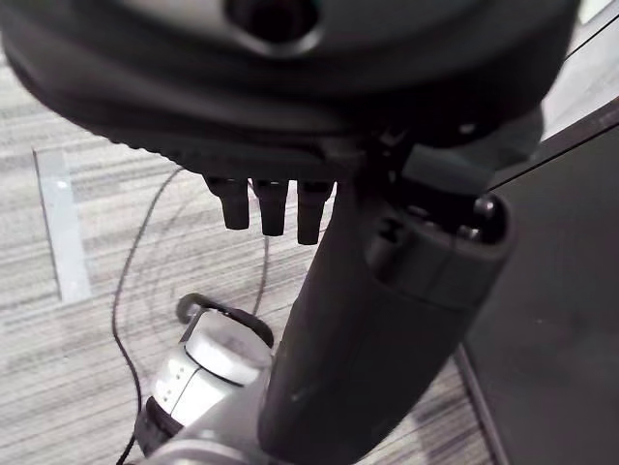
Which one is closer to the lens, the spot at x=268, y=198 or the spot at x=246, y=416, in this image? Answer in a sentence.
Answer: The spot at x=268, y=198 is nearer.
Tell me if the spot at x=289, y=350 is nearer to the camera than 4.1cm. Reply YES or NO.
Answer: NO
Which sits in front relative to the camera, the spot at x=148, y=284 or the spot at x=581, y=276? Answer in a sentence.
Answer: The spot at x=581, y=276 sits closer.
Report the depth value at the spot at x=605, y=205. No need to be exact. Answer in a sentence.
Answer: The depth is 21cm.
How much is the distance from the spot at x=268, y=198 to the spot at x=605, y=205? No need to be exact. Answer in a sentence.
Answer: That's roughly 24cm.
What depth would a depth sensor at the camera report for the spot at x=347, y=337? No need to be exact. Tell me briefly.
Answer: Estimated at 7cm.
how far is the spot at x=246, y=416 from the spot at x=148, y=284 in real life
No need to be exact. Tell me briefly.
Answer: Just about 48cm.
